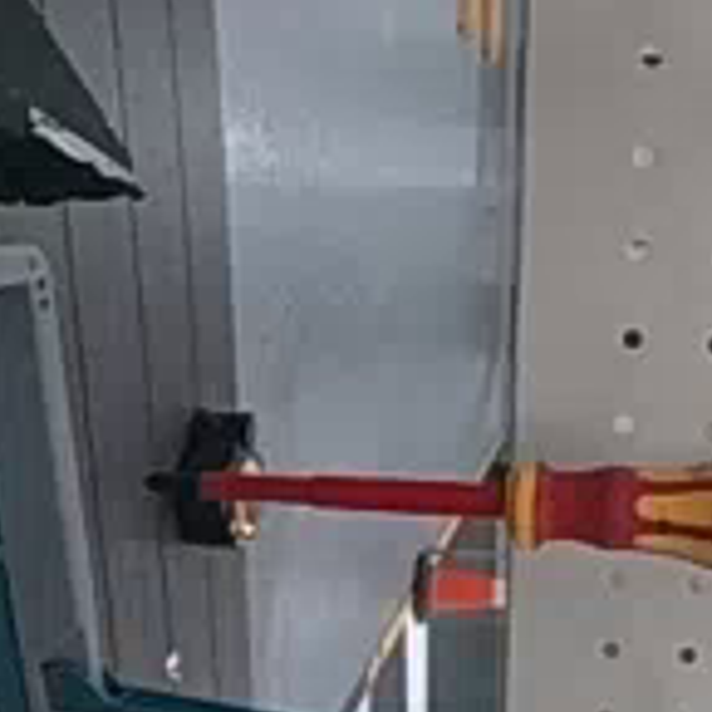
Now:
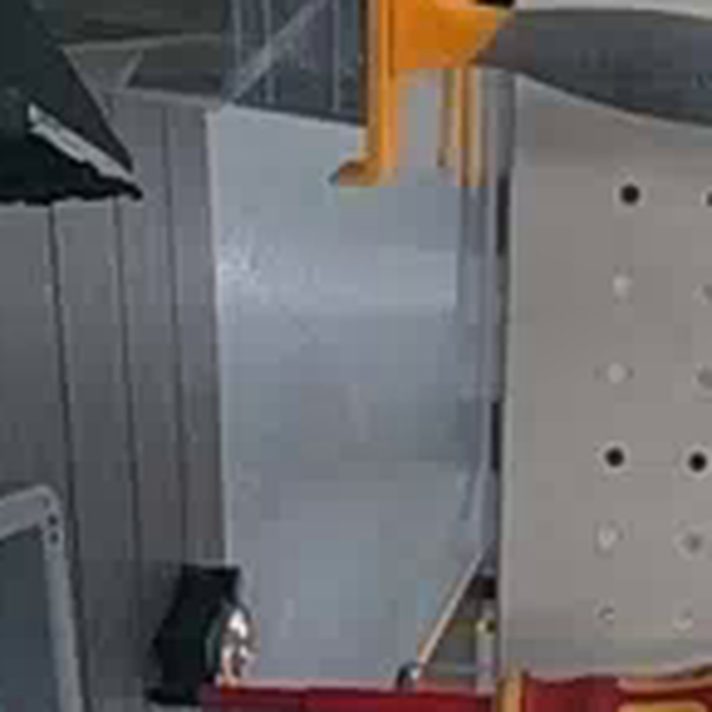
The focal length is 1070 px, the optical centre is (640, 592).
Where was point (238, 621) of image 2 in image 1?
[252, 470]
